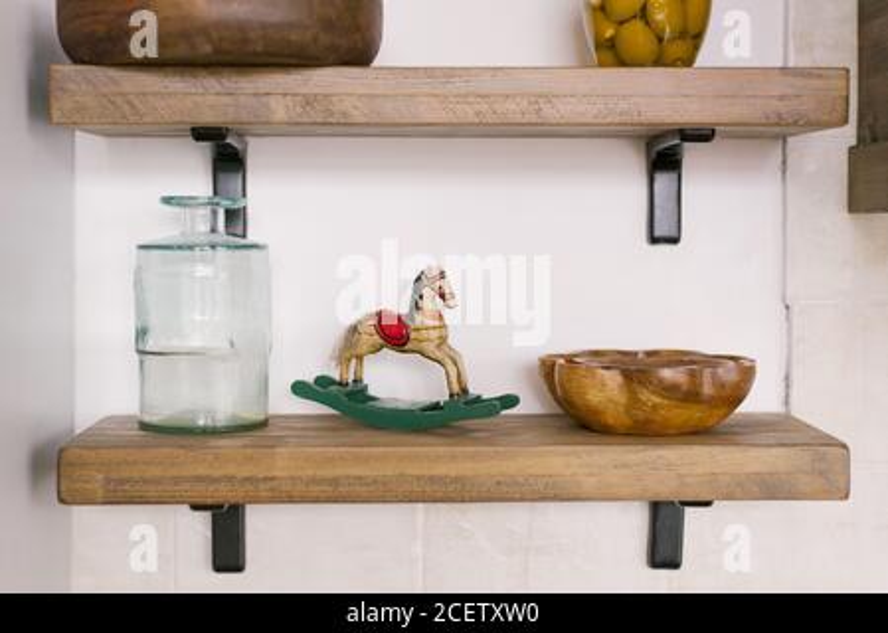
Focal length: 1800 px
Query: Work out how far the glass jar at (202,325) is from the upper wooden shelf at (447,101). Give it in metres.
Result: about 0.356 metres
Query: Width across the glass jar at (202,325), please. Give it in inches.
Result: about 5.3 inches
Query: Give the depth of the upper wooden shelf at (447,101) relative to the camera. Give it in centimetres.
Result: about 167.9 centimetres
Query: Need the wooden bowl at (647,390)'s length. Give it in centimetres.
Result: about 19.1 centimetres
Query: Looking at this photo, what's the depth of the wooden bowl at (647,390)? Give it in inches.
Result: about 67.5 inches
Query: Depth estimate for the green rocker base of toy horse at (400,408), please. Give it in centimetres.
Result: about 178.0 centimetres
